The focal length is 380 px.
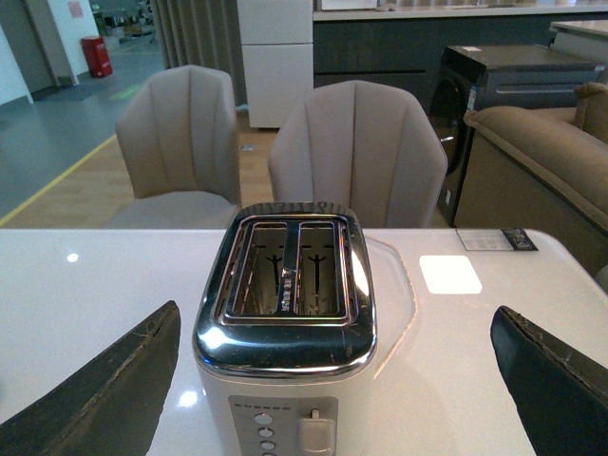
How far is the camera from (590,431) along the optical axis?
0.07 meters

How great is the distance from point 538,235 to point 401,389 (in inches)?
18.82

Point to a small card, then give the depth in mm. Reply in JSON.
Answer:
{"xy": [499, 238], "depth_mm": 724}

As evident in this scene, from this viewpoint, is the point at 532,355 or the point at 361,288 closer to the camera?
the point at 532,355

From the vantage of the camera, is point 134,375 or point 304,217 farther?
point 304,217

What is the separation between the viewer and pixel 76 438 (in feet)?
0.20

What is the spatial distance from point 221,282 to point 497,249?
555mm

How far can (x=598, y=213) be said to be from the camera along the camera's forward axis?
1003 millimetres

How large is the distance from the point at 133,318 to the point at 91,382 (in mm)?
561

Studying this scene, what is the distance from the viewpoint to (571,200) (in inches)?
42.74

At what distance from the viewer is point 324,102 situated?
106.5 centimetres

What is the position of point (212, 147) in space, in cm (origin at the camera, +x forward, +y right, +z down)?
(141.9, -34.4, -31.9)

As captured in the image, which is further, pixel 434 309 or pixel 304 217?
pixel 434 309

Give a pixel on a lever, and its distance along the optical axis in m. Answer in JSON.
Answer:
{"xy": [315, 432], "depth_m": 0.298}

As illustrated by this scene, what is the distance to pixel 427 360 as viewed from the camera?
49.9 centimetres

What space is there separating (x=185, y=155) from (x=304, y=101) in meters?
0.62

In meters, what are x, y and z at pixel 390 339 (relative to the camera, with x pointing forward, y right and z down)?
(0.528, 0.121, 0.150)

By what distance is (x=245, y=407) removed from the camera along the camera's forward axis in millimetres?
289

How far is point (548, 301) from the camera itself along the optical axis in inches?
23.32
